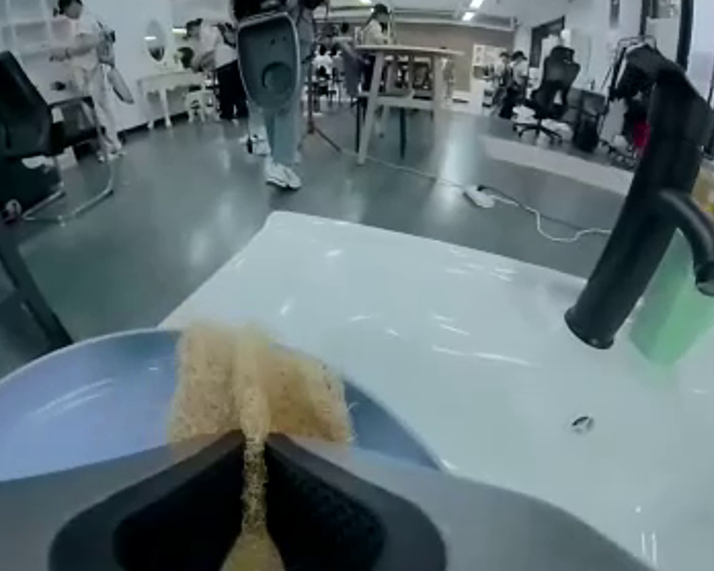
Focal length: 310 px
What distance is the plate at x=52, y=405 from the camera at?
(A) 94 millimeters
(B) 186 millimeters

(A)

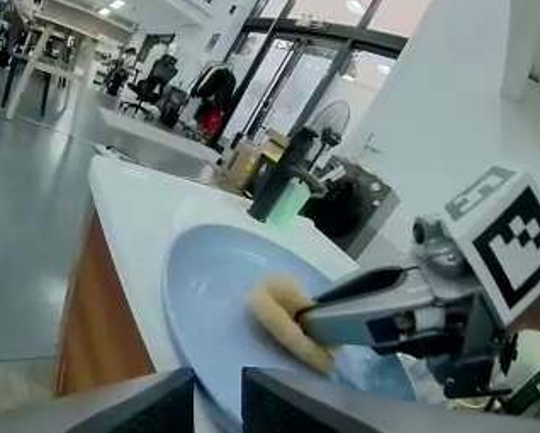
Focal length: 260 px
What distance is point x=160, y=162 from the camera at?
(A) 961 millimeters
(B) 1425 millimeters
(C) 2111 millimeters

(C)

